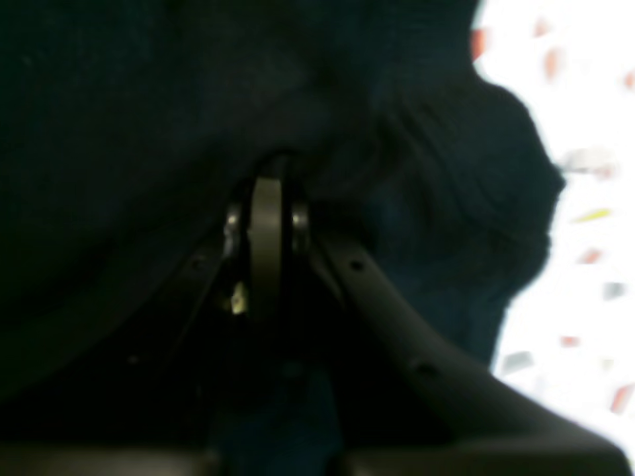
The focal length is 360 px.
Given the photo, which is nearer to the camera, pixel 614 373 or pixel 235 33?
pixel 235 33

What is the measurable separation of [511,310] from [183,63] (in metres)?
0.131

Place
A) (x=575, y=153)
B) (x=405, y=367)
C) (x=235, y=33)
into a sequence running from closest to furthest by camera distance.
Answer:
(x=405, y=367)
(x=235, y=33)
(x=575, y=153)

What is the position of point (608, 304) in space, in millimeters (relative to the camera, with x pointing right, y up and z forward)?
(100, -23, 137)

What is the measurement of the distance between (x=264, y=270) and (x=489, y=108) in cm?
8.1

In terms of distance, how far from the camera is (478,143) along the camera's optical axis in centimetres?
11.2

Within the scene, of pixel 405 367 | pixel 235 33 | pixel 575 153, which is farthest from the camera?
pixel 575 153

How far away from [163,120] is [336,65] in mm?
52

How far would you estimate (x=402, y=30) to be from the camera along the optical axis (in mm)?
106

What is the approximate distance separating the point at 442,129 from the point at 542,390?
0.338 feet

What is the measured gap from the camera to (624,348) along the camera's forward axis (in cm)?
14.1

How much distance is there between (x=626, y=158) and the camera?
0.128m

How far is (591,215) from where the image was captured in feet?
0.428

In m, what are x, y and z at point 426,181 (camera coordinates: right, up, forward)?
(0.032, 0.017, 0.112)

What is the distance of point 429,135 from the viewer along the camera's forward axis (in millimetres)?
110

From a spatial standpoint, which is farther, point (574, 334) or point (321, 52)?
point (574, 334)

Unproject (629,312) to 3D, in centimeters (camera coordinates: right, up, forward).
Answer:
(10.8, -2.6, 13.9)

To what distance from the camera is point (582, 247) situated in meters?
0.132

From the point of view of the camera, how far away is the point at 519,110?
11.7 centimetres

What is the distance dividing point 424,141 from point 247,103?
0.053 m

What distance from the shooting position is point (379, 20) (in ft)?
0.344

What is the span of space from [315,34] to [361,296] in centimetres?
7.5
